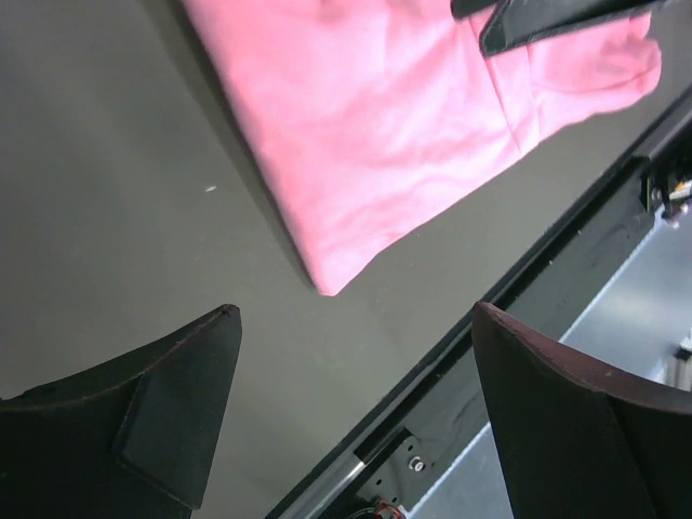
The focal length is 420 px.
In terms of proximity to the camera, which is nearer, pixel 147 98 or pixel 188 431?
pixel 188 431

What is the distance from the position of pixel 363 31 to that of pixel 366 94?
30 millimetres

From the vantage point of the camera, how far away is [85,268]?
19.5cm

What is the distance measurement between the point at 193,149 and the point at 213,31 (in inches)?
2.22

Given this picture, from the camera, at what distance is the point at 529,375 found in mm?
100

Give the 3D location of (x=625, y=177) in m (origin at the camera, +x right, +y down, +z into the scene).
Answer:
(0.321, -0.096, 0.489)

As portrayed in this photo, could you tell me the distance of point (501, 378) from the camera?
11.9 cm

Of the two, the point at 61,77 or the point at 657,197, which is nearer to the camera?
the point at 61,77

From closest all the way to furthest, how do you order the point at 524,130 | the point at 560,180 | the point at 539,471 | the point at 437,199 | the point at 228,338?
the point at 539,471 < the point at 228,338 < the point at 437,199 < the point at 524,130 < the point at 560,180

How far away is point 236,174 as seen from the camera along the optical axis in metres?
0.22

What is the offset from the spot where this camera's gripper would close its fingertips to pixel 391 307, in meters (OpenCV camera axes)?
(0.030, 0.017, 0.176)

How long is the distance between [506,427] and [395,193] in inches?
6.66

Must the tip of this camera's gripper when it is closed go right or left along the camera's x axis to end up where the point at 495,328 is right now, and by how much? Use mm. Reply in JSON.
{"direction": "right", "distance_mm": 42}

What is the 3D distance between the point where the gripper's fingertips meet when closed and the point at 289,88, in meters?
0.12

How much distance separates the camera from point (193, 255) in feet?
0.73

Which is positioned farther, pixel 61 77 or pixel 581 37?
pixel 581 37

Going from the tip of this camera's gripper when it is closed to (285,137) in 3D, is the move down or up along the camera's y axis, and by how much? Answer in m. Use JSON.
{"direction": "up", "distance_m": 0.079}

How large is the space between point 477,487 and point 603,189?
14.83 inches

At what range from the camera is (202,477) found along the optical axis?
11.5 centimetres

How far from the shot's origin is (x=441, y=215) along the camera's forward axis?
0.33 m

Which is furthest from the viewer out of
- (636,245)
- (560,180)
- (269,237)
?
(636,245)

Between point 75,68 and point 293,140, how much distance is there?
3.72 inches

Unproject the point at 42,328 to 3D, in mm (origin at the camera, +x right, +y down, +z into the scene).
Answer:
(-142, 31, 193)

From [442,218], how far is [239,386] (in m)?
0.19

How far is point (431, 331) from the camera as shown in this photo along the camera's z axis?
1.196ft

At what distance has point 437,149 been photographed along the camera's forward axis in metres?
0.27

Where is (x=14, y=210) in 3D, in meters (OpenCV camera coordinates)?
(-0.140, -0.021, 0.174)
